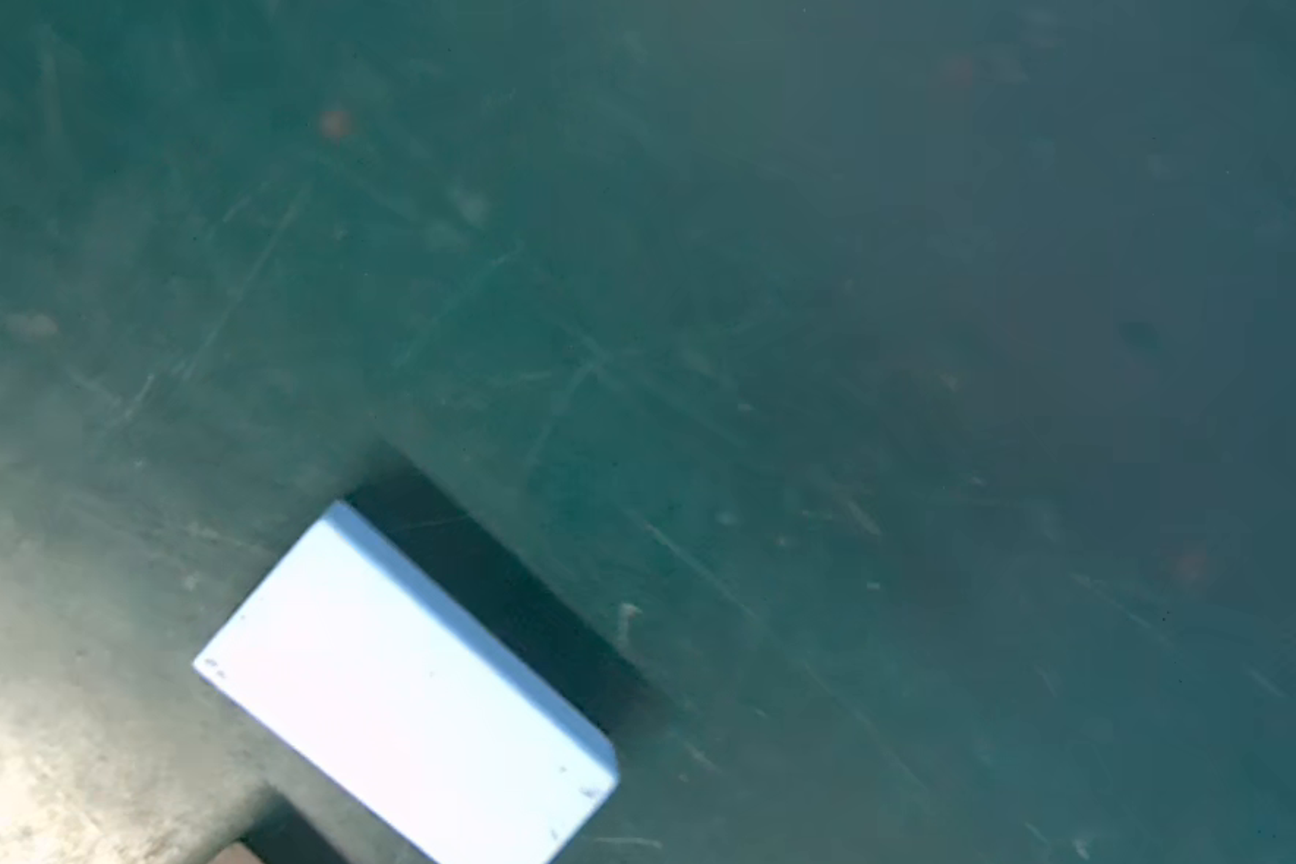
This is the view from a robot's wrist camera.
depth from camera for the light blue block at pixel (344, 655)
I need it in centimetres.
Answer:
14.6
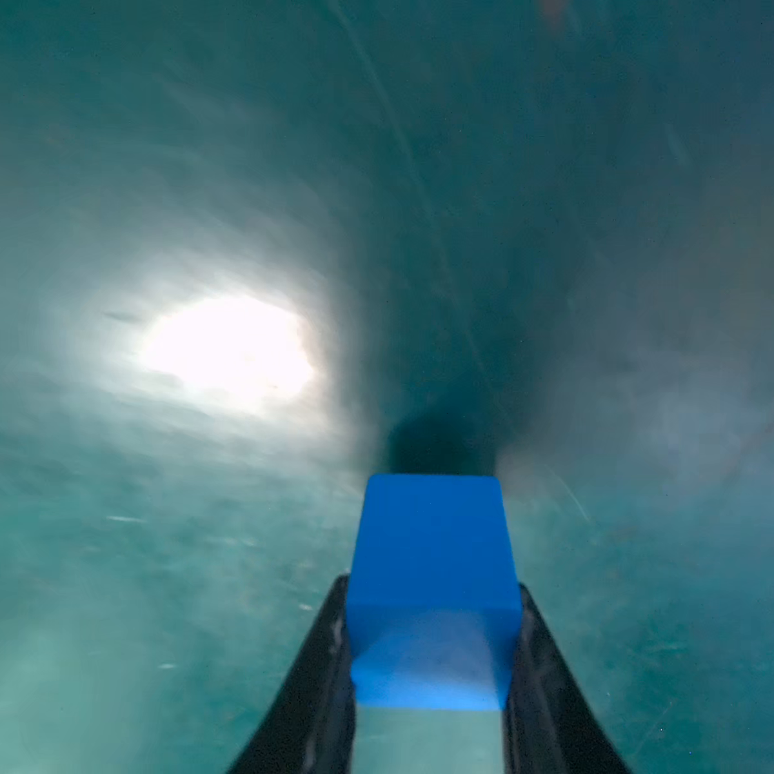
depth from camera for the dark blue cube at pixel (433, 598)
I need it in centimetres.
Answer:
6.9
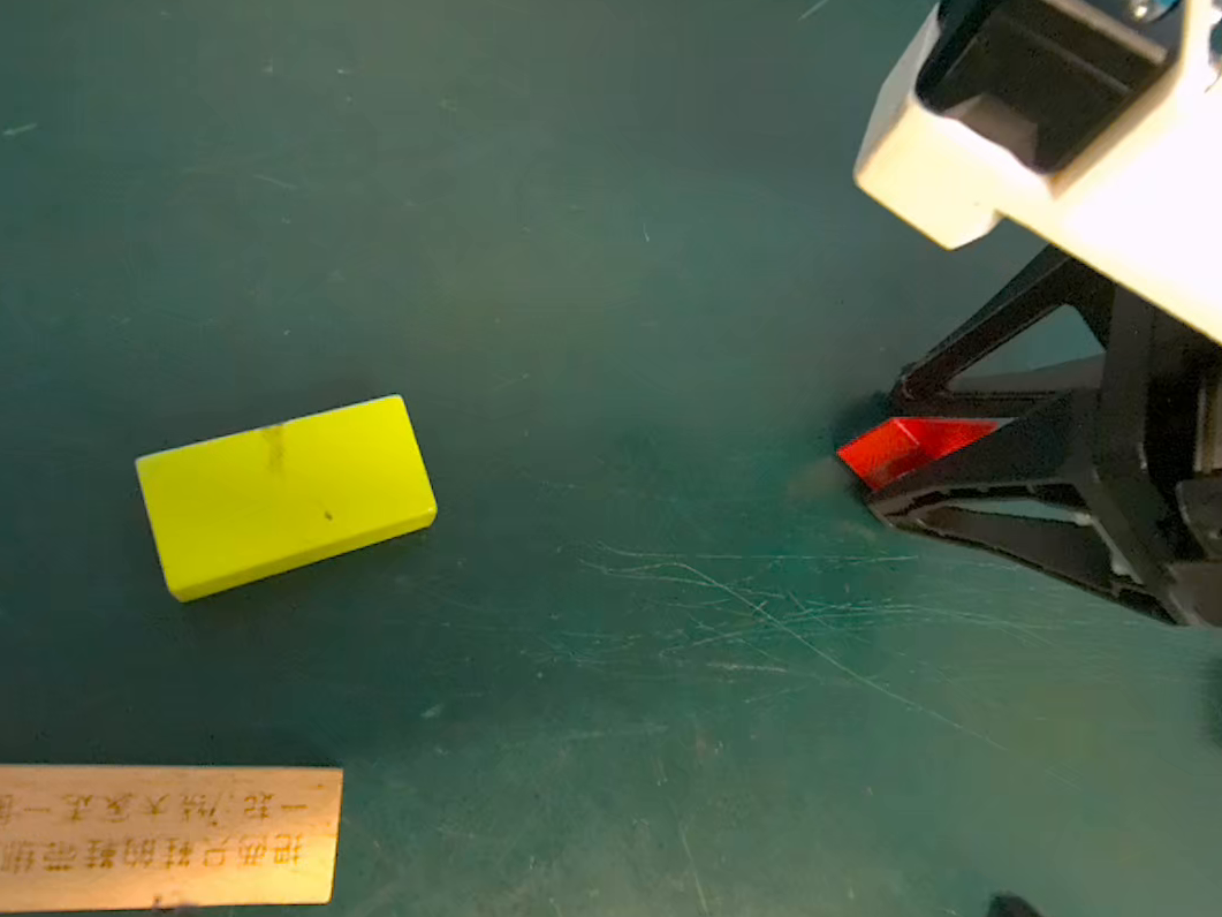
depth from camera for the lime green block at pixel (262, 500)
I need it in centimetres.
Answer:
17.5
